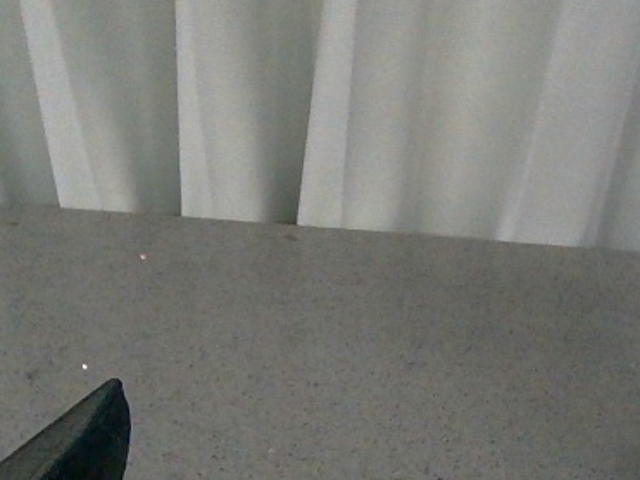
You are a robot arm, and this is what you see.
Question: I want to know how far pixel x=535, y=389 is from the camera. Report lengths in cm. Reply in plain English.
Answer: 50 cm or so.

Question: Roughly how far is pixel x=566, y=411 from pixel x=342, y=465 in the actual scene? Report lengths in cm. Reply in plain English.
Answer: I'd say 17 cm.

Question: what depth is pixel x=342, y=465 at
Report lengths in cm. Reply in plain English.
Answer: Approximately 43 cm.

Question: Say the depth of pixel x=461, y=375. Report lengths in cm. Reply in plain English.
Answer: The camera is 51 cm from pixel x=461, y=375.

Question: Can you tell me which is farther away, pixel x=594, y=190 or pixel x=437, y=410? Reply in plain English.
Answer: Pixel x=594, y=190, I'd say.

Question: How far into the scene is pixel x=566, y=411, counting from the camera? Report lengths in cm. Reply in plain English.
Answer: Its depth is about 47 cm.

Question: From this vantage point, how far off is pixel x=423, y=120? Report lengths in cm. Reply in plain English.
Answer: It's 64 cm away.

